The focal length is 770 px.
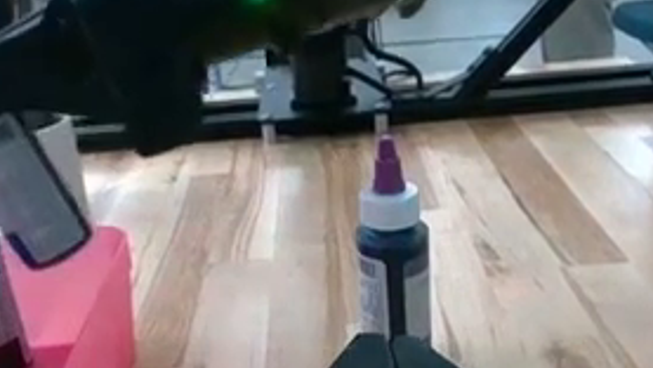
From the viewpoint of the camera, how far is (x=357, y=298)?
46.7 cm

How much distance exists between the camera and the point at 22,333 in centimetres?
41.9

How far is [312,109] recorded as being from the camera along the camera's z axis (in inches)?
30.04

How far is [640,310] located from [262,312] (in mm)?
219

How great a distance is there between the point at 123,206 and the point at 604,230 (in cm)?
37.7

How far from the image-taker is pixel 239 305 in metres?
0.470

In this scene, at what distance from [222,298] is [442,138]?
0.331 metres

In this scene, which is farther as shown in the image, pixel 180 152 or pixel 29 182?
pixel 180 152

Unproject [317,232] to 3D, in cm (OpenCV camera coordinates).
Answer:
(-0.7, 3.6, 56.1)

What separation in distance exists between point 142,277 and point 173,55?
0.285 metres

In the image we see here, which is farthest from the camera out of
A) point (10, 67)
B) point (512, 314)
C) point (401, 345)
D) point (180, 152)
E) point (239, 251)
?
point (180, 152)

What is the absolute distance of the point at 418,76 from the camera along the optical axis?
811 mm

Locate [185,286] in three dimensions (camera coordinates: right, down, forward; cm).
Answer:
(-9.3, 6.8, 49.9)

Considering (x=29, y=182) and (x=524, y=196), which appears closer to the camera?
(x=29, y=182)

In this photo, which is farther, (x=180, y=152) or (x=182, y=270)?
(x=180, y=152)

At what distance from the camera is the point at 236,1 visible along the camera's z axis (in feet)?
1.030

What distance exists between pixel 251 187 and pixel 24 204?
12.82 inches

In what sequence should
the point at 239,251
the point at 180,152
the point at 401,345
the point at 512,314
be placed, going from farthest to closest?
the point at 180,152 > the point at 239,251 > the point at 512,314 > the point at 401,345

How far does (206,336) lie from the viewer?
44.0cm

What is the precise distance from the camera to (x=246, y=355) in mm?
419

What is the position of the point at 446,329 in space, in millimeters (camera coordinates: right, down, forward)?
(68, 82, 426)

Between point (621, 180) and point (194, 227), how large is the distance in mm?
338

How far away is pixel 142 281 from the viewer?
50.7 cm
